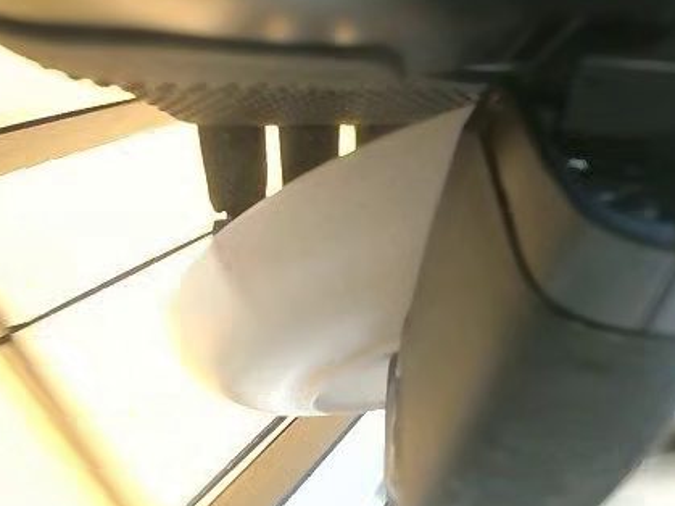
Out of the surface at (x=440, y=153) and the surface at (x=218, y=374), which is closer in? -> That would be the surface at (x=440, y=153).
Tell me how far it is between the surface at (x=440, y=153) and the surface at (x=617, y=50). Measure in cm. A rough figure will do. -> Roughly 3 cm.
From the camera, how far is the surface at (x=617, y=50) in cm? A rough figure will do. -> Close to 5 cm.
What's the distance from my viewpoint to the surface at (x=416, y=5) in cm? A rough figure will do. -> Estimated at 5 cm.
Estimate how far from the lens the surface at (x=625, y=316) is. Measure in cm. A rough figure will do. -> Depth: 5 cm.
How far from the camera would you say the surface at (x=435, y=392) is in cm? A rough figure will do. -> Roughly 7 cm.
